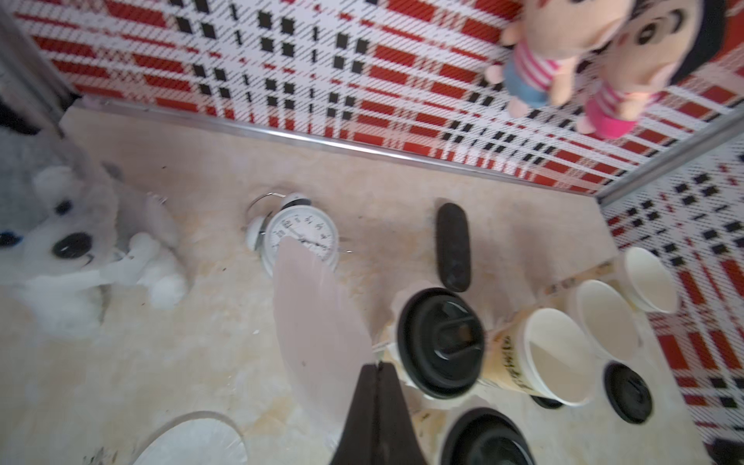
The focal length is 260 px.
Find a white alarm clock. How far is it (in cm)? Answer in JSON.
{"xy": [300, 221], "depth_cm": 39.1}
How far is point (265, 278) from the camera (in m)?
0.384
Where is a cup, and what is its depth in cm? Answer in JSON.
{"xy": [621, 272], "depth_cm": 36.4}
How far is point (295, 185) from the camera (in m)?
0.464
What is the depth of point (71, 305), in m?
0.282
